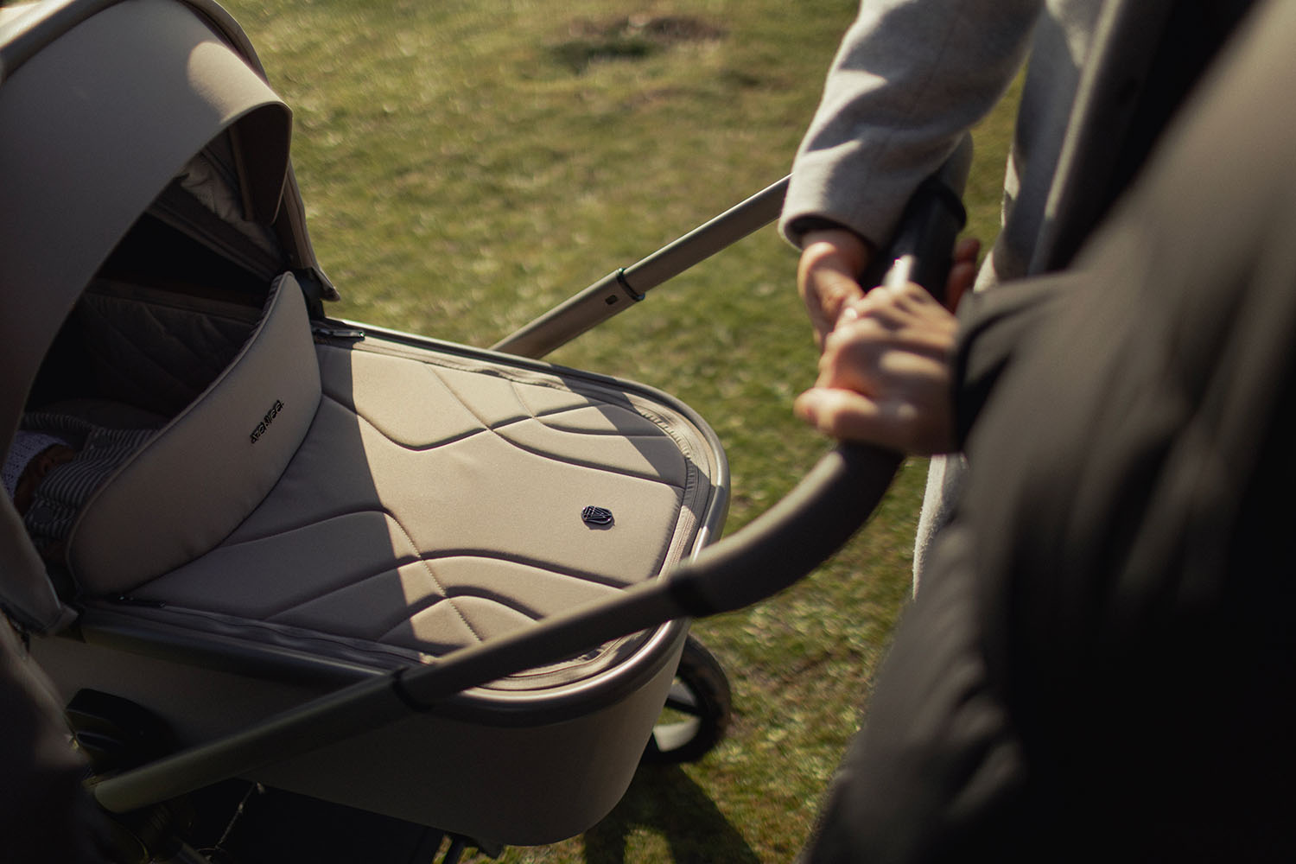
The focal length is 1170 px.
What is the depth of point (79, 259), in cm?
78.6
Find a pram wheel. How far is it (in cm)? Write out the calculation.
Pixel: (692, 708)
Endpoints: (673, 763), (710, 653)
Size in the image = sqrt((710 - 673)**2 + (763 - 653)**2) = 116 px
Real size ~ 12.4 cm
Depth = focal length * real size / size in the image = 1170 * 12.4 / 116 = 125.1 cm
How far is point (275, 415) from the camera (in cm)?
102.1
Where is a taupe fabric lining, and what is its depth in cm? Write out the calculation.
Pixel: (453, 505)
Endpoints: (131, 594), (712, 454)
Size in the image = sqrt((712 - 131)**2 + (594 - 454)**2) = 598 px
Real size ~ 51.3 cm
Depth = focal length * real size / size in the image = 1170 * 51.3 / 598 = 100.4 cm
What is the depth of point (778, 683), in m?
1.415
